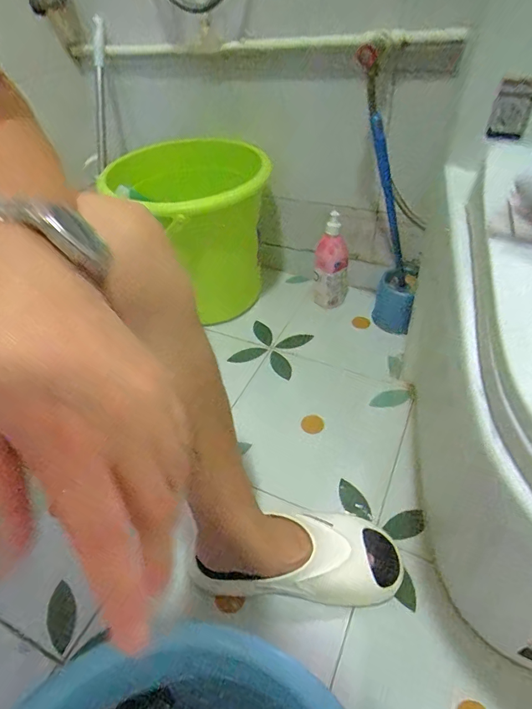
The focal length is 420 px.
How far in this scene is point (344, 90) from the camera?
2.345ft

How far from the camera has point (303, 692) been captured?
0.383 metres

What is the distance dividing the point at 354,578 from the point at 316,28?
83.1 centimetres

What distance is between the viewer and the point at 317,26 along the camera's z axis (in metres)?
0.678

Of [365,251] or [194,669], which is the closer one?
[194,669]

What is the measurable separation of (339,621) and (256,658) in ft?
0.526

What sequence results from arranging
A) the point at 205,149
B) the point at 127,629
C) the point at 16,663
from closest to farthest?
the point at 127,629 < the point at 16,663 < the point at 205,149

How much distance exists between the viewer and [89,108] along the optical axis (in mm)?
1010

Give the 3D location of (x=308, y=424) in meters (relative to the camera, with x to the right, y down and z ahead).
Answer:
(0.075, 0.123, 0.740)

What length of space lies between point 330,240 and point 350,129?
8.20 inches

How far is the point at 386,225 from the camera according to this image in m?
0.840

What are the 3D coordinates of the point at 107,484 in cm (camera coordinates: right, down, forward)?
(-6.4, 5.2, 16.8)

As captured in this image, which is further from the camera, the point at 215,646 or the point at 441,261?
the point at 441,261

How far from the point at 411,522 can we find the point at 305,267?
587mm

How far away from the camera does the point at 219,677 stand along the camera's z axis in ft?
1.343

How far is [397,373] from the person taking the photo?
0.812 metres

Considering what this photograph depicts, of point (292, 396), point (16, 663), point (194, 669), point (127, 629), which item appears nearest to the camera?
point (127, 629)

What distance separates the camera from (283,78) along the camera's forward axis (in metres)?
0.819

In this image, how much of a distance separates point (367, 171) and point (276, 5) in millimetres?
318

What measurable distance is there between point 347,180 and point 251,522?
692 millimetres

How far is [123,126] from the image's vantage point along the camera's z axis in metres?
1.054

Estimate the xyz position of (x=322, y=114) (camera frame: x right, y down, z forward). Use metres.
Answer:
(0.109, -0.462, 0.803)

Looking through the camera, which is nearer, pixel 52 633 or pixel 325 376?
pixel 52 633
